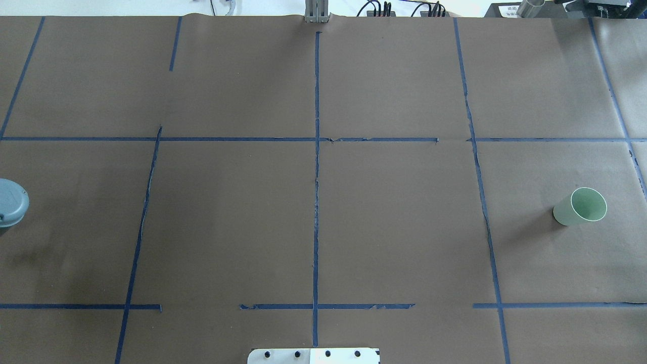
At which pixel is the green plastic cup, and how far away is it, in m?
(585, 205), 0.800 m
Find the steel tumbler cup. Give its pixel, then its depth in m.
(525, 9), 1.077 m
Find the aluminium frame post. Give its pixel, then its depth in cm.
(316, 11), 99.2 cm
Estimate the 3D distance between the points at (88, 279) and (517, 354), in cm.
92.9
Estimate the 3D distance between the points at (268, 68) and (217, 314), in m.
0.643
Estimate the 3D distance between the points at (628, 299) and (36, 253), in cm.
131.6
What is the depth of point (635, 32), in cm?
102.7
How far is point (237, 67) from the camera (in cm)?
97.6
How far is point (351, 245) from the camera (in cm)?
80.1
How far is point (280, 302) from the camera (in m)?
0.760
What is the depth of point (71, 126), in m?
0.902
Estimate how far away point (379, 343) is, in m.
0.734
